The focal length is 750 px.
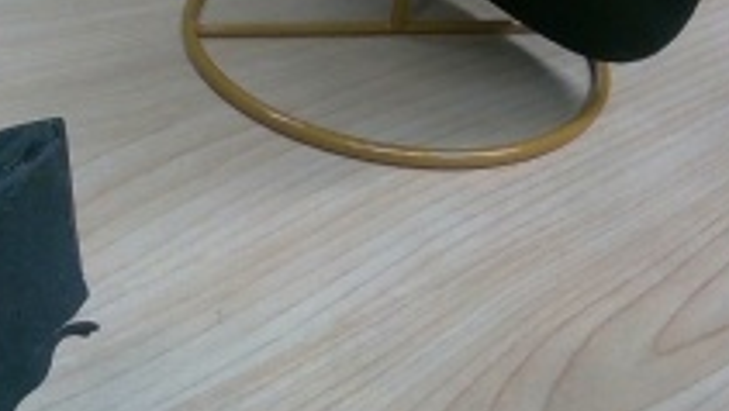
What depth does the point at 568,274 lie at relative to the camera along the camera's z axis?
0.201 meters

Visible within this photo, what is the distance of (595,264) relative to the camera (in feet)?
0.672

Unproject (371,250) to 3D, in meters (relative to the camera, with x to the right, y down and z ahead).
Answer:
(0.002, 0.011, 0.198)

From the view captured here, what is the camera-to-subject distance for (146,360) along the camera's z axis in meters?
0.164

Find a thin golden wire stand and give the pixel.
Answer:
(399,29)

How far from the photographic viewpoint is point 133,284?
178 millimetres

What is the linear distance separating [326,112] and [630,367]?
116 mm

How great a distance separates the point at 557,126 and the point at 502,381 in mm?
107

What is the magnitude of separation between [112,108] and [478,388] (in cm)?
13.6

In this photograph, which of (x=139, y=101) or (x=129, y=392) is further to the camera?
(x=139, y=101)

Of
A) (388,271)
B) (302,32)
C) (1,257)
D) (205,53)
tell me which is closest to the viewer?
(1,257)

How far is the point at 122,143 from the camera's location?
215 mm

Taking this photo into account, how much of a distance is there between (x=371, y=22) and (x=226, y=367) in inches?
6.18

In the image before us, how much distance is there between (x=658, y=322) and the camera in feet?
0.632

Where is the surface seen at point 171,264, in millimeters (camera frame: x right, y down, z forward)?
(-47, 14, 185)

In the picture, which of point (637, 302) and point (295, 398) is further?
point (637, 302)

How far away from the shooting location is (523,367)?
17.7cm

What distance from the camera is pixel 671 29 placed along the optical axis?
0.219 metres
